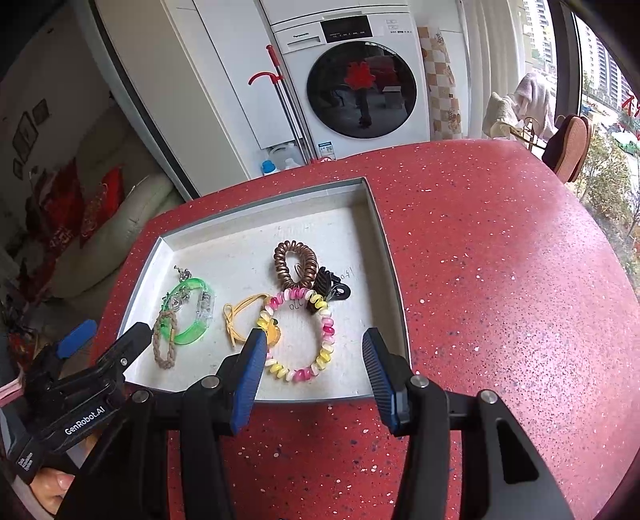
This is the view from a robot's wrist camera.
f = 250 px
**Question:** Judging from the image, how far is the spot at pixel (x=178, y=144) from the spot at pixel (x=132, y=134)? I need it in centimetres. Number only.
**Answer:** 52.0

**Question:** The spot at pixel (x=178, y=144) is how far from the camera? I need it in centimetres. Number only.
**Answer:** 78.2

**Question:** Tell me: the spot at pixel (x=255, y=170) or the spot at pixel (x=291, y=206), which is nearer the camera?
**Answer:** spot at pixel (x=291, y=206)

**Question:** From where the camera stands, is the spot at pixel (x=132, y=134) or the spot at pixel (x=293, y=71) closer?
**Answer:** spot at pixel (x=293, y=71)

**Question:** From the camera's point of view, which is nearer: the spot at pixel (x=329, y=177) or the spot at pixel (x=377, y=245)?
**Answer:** spot at pixel (x=377, y=245)

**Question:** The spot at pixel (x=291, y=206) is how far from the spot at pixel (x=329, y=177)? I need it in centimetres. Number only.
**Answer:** 9.5

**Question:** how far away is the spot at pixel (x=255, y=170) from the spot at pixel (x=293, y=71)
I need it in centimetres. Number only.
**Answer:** 49.5

